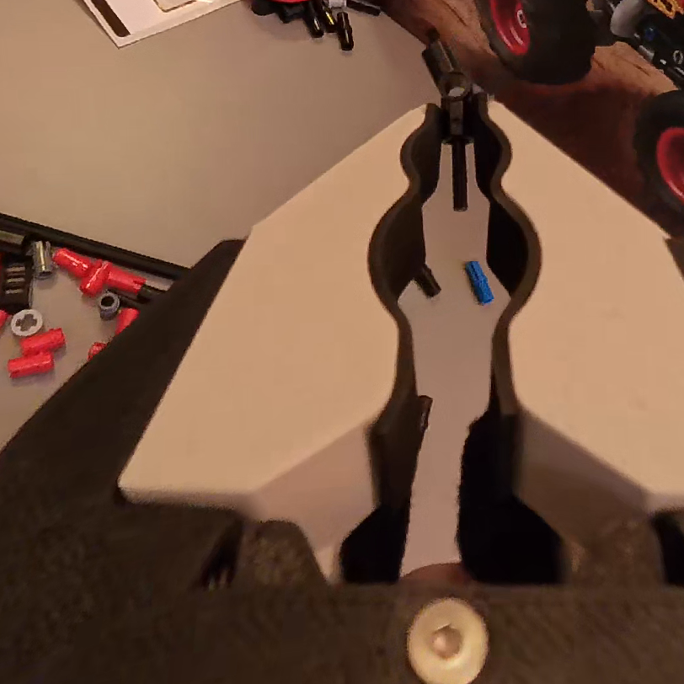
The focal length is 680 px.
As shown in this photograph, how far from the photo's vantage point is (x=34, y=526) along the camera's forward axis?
7.2 centimetres

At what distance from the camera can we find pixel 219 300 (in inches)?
3.50

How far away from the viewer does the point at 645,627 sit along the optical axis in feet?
0.177

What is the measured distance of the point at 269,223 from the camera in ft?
0.323

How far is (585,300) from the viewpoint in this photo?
0.082 meters

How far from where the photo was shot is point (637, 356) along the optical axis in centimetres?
7.5

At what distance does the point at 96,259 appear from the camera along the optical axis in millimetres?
213
